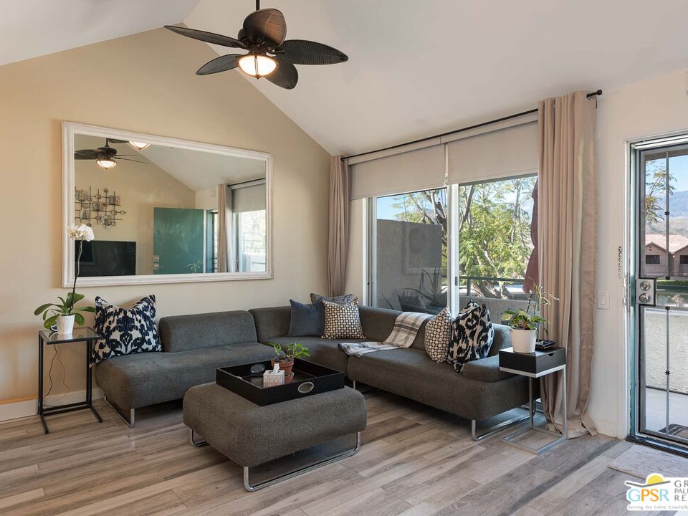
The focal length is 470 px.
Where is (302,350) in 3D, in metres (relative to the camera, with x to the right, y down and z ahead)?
(-0.28, 0.61, 3.14)

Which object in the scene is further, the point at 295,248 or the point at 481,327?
the point at 295,248

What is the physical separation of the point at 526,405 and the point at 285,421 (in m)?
2.22

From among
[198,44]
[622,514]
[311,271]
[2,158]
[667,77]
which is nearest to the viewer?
[622,514]

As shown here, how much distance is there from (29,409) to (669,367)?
4.83 metres

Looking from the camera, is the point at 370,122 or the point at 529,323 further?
the point at 370,122

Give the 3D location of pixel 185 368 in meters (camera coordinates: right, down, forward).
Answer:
(-1.25, 0.87, 3.74)

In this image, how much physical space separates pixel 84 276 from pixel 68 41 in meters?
1.93

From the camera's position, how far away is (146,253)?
14.5ft

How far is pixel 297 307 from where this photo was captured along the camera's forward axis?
499 cm

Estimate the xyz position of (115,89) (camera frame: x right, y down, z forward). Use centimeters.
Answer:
(-205, -151, 426)

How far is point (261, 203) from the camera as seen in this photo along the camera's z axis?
205 inches

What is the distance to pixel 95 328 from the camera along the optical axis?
4024mm

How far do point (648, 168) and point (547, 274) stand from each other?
1007 millimetres

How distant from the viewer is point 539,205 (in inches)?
144

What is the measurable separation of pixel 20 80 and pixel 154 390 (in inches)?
107

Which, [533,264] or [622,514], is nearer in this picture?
[622,514]

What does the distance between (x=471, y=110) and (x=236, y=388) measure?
297cm

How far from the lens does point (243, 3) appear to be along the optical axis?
4085mm

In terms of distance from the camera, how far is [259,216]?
5.17 meters

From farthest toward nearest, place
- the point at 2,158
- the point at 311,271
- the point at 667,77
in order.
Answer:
the point at 311,271 → the point at 2,158 → the point at 667,77

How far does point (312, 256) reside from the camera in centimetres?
567

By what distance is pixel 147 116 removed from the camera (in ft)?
14.6
